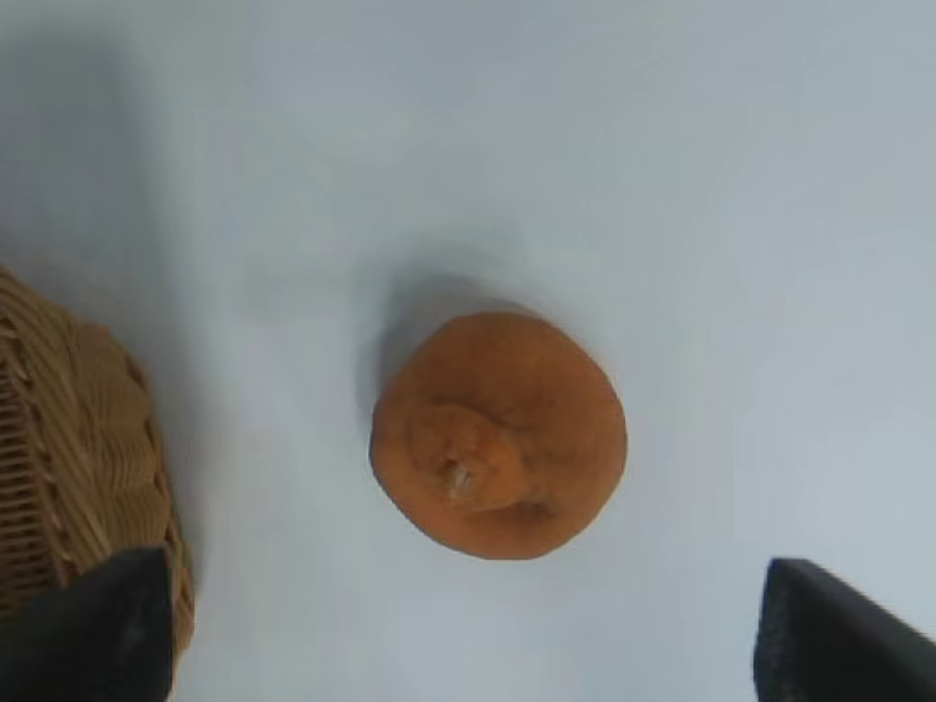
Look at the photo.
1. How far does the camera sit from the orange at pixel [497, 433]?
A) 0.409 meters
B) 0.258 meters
B
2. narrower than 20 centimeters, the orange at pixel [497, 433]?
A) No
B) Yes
B
